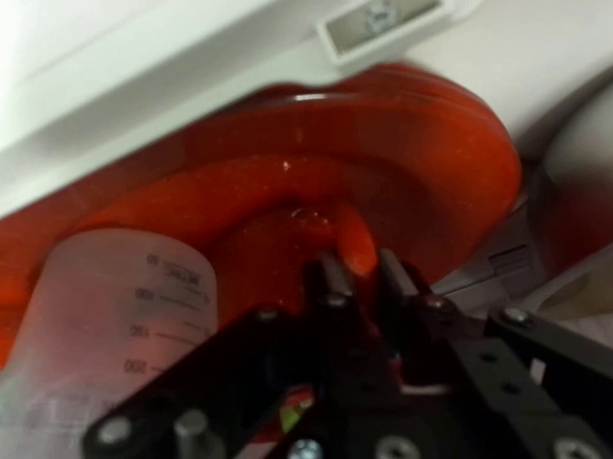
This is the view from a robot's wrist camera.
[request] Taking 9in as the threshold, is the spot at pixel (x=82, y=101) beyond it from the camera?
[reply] No.
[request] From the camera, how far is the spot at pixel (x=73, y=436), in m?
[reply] Around 0.12m.
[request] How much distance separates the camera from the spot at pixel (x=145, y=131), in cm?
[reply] Around 10cm.
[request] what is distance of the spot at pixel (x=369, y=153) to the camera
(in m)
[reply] Around 0.16m.
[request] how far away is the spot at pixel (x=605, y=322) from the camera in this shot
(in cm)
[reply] Around 32cm.
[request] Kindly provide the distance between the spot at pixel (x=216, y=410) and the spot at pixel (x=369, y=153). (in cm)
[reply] Around 10cm.
